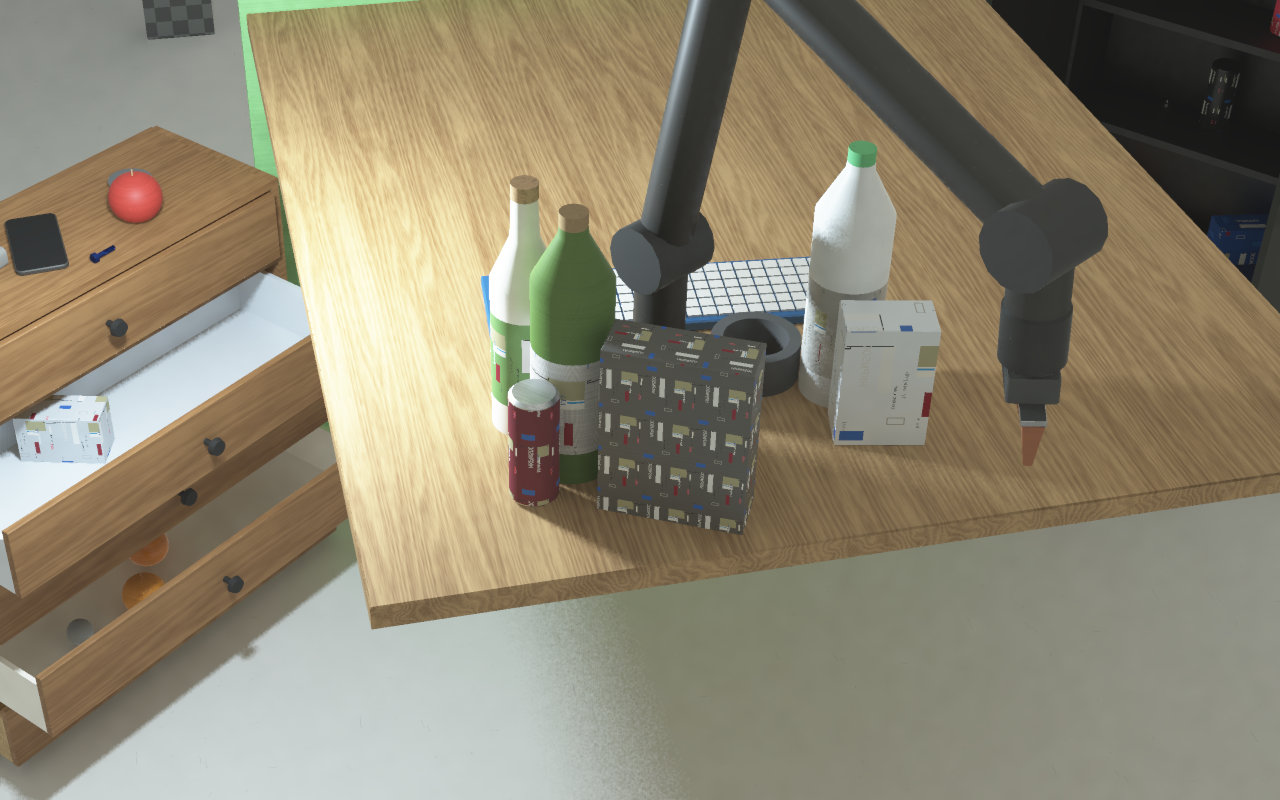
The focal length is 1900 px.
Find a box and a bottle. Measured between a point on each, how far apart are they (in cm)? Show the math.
Box: pixel (679, 425), depth: about 190.2 cm
Bottle: pixel (572, 335), depth: about 191.1 cm
Gap in the image plane: about 14.1 cm
Depth gap = 191.1 - 190.2 = 0.9 cm
Total distance = sqrt(gap in the image plane^2 + depth gap^2) = sqrt(14.1^2 + 0.9^2) = 14.1 cm
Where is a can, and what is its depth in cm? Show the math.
Pixel: (534, 442)
Edges: (508, 443), (559, 443)
Size in pixels = 559 - 508 = 51 px
Physical size: about 5.2 cm
Depth = focal length * physical size / size in pixels = 1900 * 5.2 / 51 = 193.7 cm
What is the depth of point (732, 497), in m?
1.938
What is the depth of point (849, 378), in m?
2.039
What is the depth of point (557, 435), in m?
1.952
